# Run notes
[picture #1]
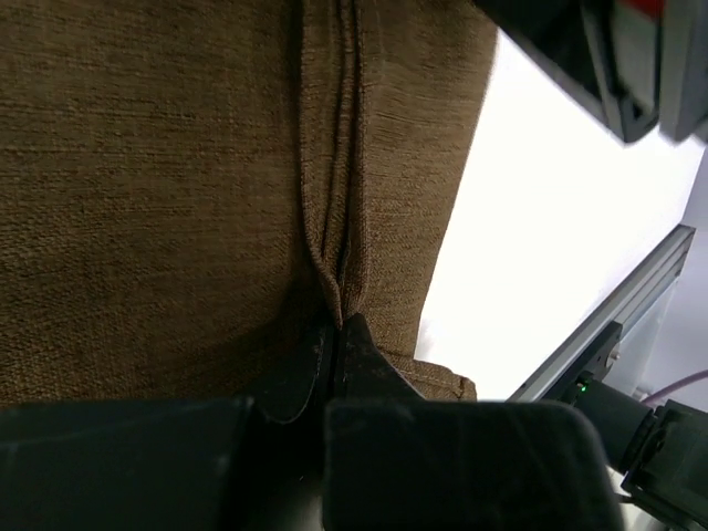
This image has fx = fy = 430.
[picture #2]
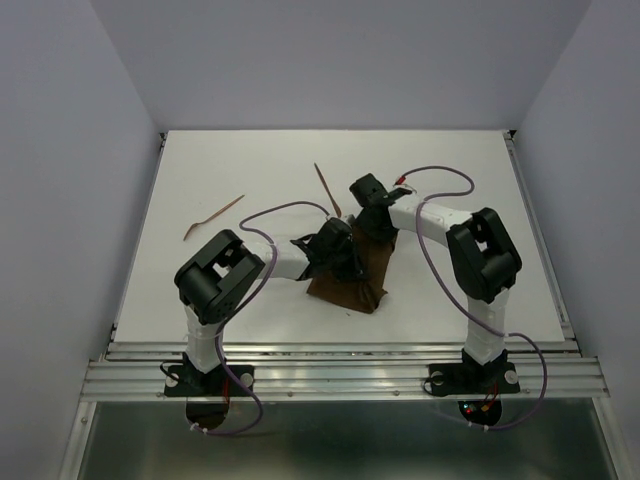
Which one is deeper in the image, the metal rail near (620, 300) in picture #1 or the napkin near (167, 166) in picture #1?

The metal rail

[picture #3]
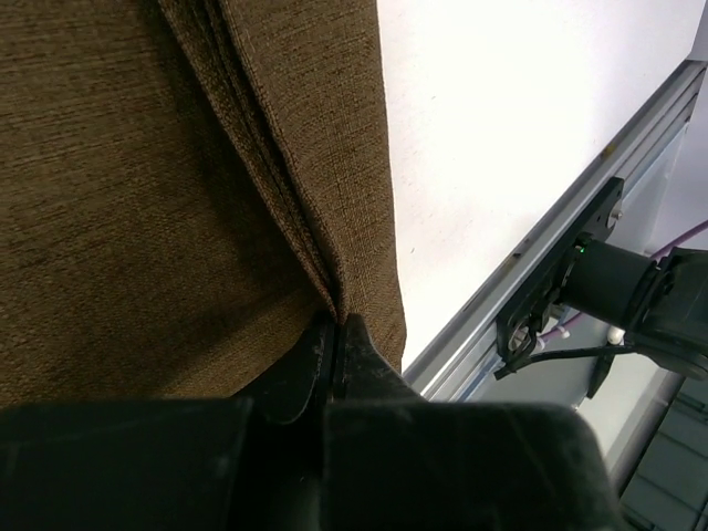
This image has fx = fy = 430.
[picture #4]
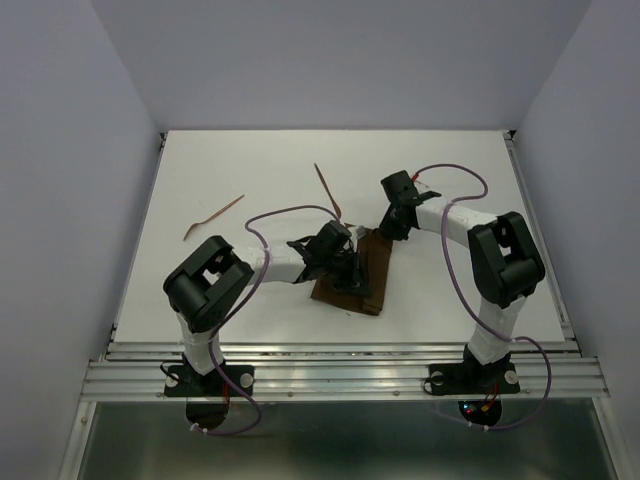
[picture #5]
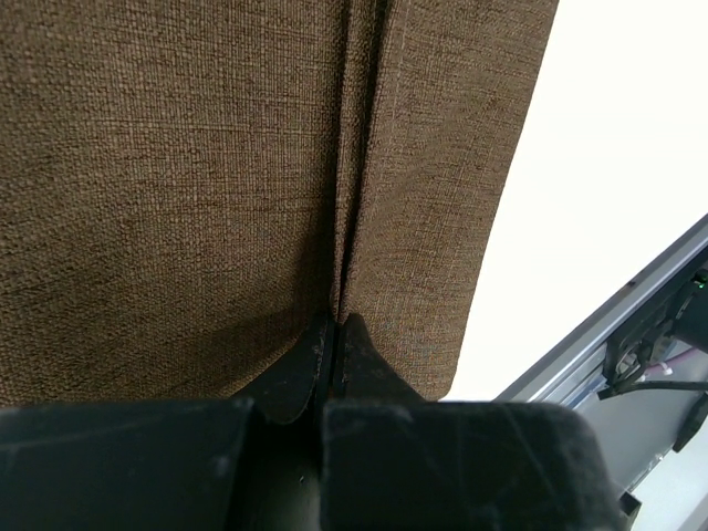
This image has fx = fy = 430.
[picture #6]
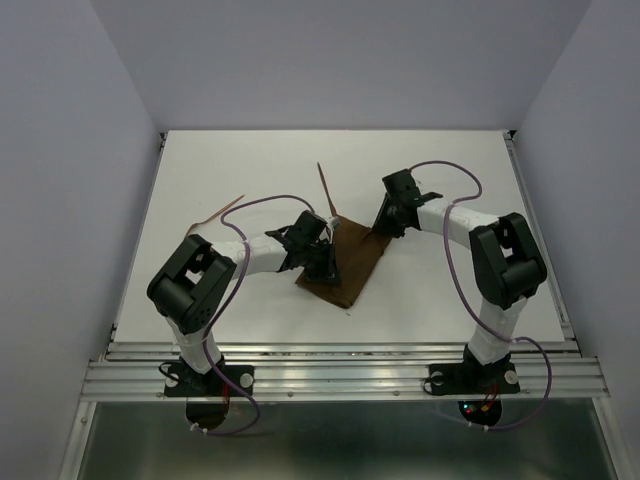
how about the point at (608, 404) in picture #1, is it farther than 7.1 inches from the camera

Yes

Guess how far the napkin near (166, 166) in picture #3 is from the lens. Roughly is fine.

4 inches

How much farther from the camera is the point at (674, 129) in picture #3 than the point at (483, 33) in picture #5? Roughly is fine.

14 inches

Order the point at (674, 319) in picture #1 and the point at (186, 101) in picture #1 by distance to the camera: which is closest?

The point at (186, 101) in picture #1

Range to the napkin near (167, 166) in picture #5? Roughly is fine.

4 inches

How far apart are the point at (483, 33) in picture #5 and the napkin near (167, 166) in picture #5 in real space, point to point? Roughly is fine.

4 inches

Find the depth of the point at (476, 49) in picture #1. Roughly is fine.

5 inches

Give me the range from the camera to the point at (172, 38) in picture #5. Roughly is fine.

4 inches

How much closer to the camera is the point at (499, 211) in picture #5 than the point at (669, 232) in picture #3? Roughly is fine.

16 inches

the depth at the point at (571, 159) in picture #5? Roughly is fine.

8 inches

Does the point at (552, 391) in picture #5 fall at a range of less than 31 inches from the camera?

Yes

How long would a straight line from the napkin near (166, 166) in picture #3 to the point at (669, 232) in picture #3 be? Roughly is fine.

28 inches

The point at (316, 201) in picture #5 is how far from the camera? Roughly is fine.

5 inches

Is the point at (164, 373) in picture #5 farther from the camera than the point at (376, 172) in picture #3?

No

